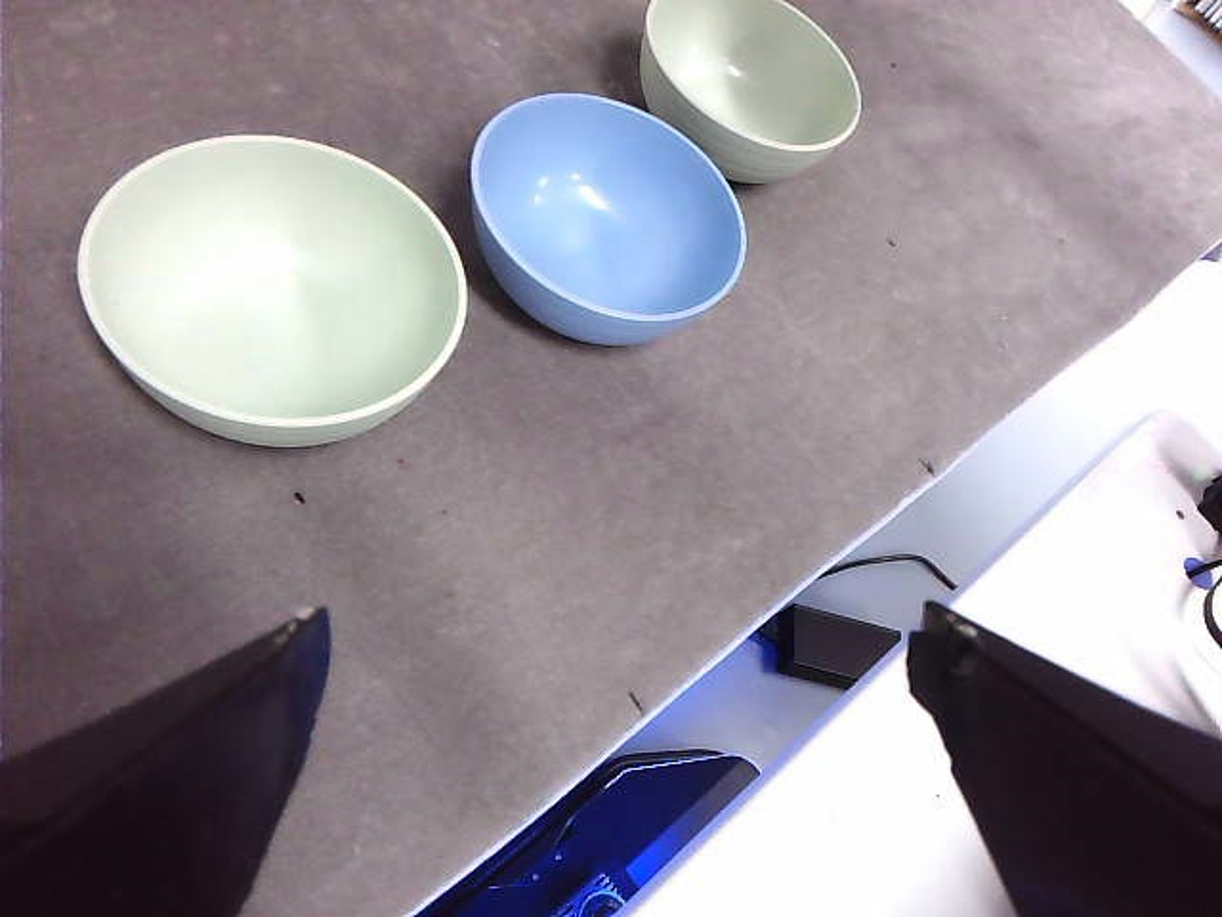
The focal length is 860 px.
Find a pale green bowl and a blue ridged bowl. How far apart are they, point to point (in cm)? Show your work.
Pale green bowl: pixel (273, 287), depth ≈ 38.2 cm
Blue ridged bowl: pixel (608, 214), depth ≈ 47.2 cm
Offset across the image ≈ 15.6 cm
Depth offset = 47.2 − 38.2 = 9.0 cm
Total distance = √(offset across the image² + depth offset²) = √(15.6² + 9.0²) = 18.0 cm
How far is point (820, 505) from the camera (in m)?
0.44
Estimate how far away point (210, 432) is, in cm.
32.3
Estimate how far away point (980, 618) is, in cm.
43.2
